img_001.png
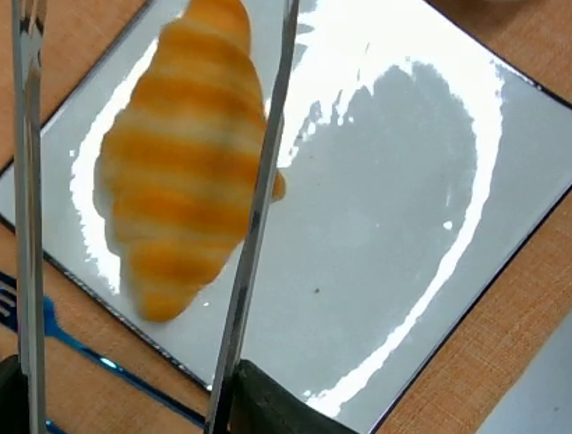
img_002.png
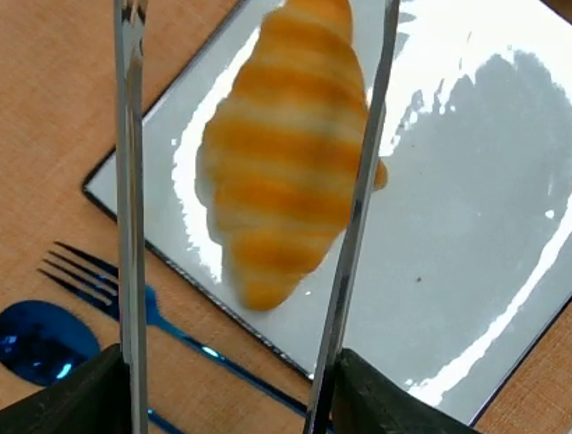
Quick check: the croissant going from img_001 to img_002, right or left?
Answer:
Right.
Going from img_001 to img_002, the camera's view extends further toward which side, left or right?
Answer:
Left.
